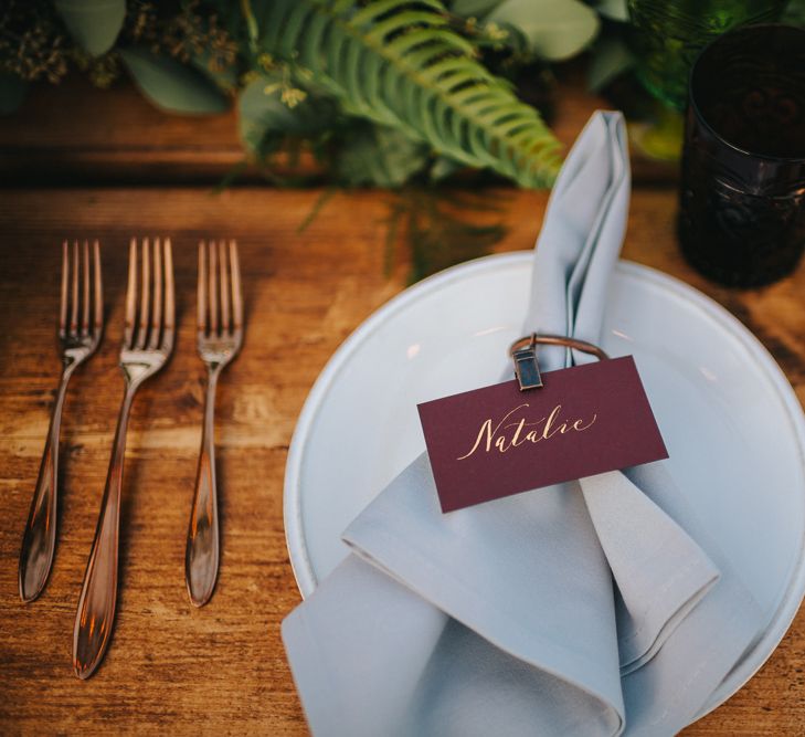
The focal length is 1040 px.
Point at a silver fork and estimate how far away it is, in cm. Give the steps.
Position in the image: (136, 368)
Opposite edges: (83, 676), (159, 239)
Span in pixels = sqrt((159 - 83)^2 + (676 - 239)^2) = 444 px
Physical span: about 21.9 cm
Distance from the camera = focal length * physical span / span in pixels = 1040 * 21.9 / 444 = 51.3 cm
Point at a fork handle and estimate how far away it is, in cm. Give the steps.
Position in the image: (102, 562)
Opposite edges: (84, 677), (128, 383)
Span in pixels = sqrt((128 - 84)^2 + (677 - 383)^2) = 297 px
Physical span: about 13.2 cm
Distance from the camera = focal length * physical span / span in pixels = 1040 * 13.2 / 297 = 46.2 cm
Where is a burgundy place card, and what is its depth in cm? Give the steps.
Position in the image: (540, 433)
Opposite edges: (430, 455), (650, 409)
Span in pixels = sqrt((650 - 430)^2 + (455 - 409)^2) = 225 px
Physical span: about 8.9 cm
Distance from the camera = focal length * physical span / span in pixels = 1040 * 8.9 / 225 = 41.1 cm
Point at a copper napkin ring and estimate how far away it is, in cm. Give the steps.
Position in the image: (529, 356)
Opposite edges: (515, 364), (591, 343)
Span in pixels = sqrt((591 - 515)^2 + (364 - 343)^2) = 79 px
Physical span: about 3.2 cm
Distance from the camera = focal length * physical span / span in pixels = 1040 * 3.2 / 79 = 42.1 cm
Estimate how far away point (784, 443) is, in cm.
44.6
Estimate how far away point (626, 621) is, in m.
0.42
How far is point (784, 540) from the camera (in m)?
0.43
